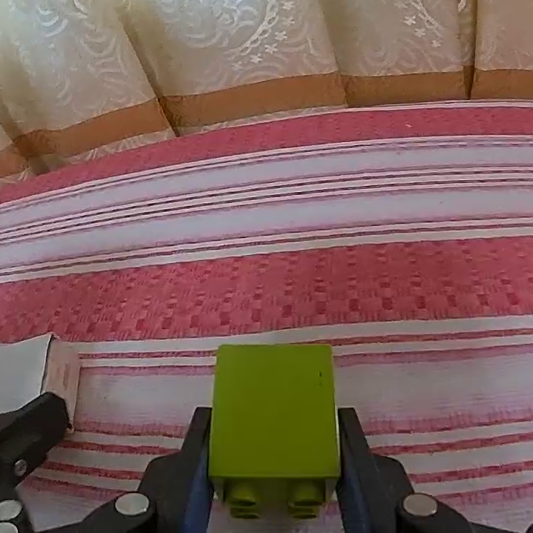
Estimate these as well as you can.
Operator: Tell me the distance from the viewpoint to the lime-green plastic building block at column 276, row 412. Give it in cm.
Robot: 10.5 cm
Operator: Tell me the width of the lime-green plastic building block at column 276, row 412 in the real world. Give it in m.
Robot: 0.031 m
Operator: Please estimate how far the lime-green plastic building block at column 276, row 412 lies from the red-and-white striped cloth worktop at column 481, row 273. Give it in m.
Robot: 0.127 m
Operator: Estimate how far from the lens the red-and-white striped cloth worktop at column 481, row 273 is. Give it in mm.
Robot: 181 mm
